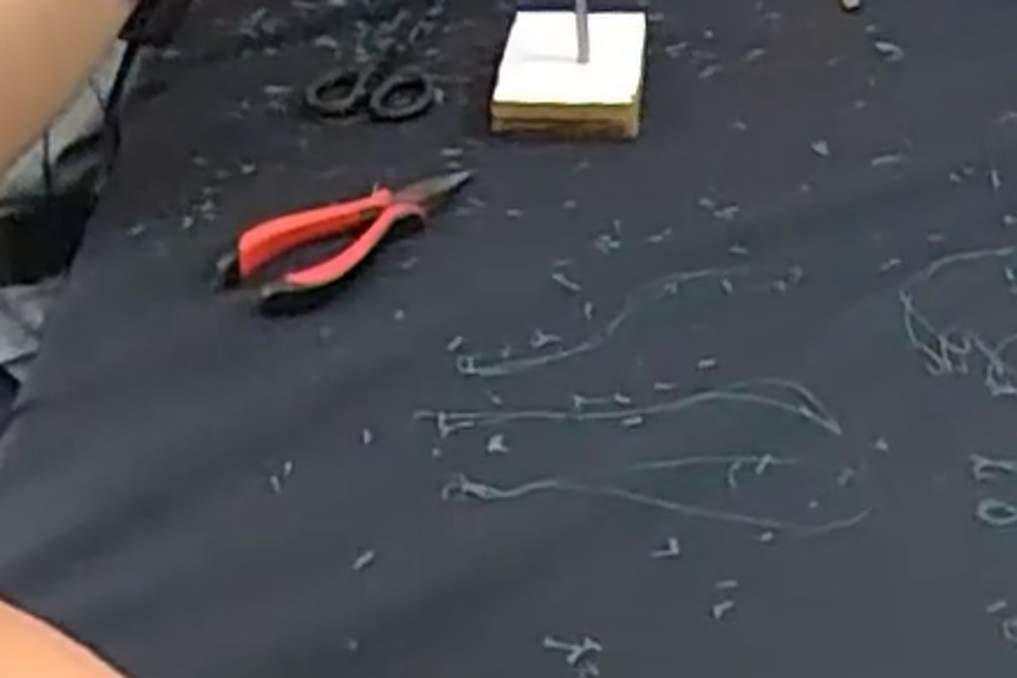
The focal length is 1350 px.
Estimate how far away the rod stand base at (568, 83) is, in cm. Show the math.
Endpoints: (496, 74), (645, 74)
Real size ~ 7.3 cm
Apparent size = 645 - 496 = 149 px
Distance = focal length * real size / apparent size = 1350 * 7.3 / 149 = 66.1 cm
